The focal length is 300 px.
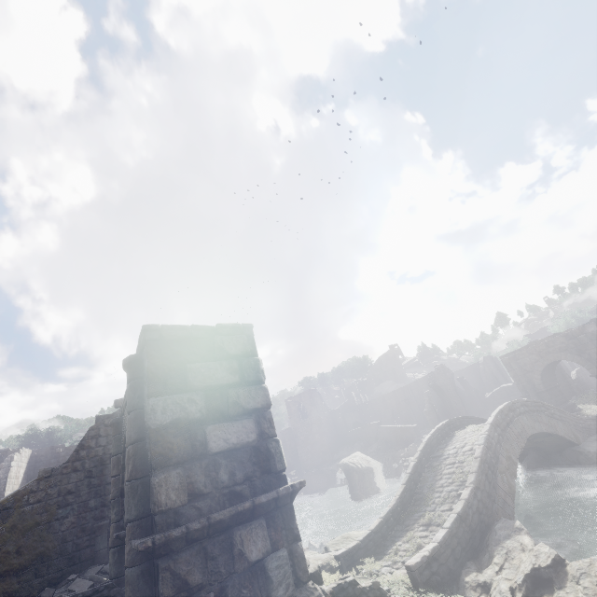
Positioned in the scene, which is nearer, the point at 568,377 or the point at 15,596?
the point at 15,596

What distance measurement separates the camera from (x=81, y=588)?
999cm

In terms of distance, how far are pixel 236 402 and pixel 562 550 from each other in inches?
477

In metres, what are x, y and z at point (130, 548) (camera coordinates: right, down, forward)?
(-2.87, 4.27, 5.09)

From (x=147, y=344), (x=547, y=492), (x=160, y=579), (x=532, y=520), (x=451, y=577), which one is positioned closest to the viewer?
(x=160, y=579)

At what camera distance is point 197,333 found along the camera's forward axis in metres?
6.93

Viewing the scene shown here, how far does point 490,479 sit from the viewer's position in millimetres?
11820

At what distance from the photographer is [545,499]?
16297mm

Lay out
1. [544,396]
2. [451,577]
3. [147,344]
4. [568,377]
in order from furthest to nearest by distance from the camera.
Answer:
[568,377] > [544,396] > [451,577] > [147,344]

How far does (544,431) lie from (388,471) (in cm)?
2173

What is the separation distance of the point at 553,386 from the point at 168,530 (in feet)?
107

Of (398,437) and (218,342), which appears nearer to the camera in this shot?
(218,342)

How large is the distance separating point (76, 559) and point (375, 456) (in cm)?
3479

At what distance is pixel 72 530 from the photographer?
1220 centimetres

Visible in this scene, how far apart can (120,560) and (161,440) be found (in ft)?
21.7

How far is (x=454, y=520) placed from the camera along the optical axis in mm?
10070

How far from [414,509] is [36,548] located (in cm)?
1530

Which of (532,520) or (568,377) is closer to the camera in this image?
(532,520)

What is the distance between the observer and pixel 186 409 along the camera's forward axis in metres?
5.91

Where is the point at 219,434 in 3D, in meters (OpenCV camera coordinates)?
(-1.58, 2.72, 5.98)

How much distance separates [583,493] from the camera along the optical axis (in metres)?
15.0

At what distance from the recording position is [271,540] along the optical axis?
5.53 metres

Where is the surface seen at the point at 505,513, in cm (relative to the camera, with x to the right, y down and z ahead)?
(776, 808, 1121)
